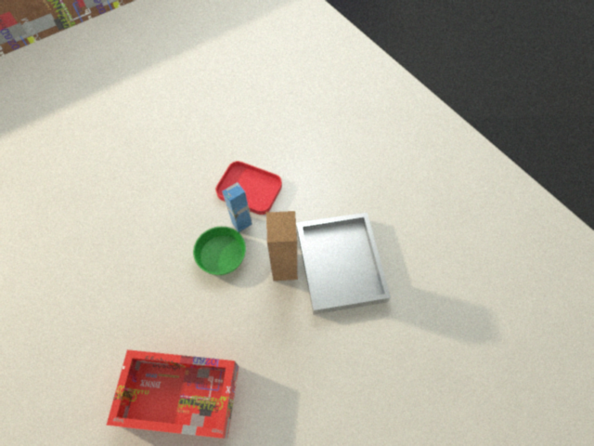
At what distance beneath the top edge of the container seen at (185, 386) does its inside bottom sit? 3.2 centimeters
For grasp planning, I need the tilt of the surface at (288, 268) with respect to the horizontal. 90°
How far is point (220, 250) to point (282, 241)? 16.0 centimeters
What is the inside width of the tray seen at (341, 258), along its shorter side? 9.0 centimeters
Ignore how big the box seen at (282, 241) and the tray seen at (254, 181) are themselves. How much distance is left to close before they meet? 6.6 centimeters
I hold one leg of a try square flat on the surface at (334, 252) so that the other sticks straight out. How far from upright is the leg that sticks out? 0°
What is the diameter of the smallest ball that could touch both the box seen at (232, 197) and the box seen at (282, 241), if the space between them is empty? 5.7 centimeters
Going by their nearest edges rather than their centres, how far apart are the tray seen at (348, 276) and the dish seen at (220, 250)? 7.6 centimeters
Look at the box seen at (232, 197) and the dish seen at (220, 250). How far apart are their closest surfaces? 0.5 centimeters
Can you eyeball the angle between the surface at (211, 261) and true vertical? 90°
